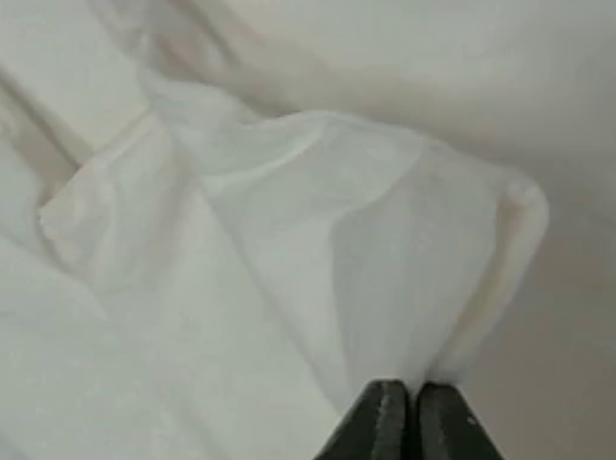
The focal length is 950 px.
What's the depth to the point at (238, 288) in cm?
24.2
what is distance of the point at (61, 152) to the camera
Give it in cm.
23.6
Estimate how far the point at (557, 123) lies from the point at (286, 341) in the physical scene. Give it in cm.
8.9
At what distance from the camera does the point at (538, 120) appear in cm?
20.2
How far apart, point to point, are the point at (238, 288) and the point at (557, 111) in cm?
9.2
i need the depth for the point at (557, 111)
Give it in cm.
20.0
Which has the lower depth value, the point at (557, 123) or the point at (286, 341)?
point at (557, 123)
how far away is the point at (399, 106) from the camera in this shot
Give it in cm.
20.9
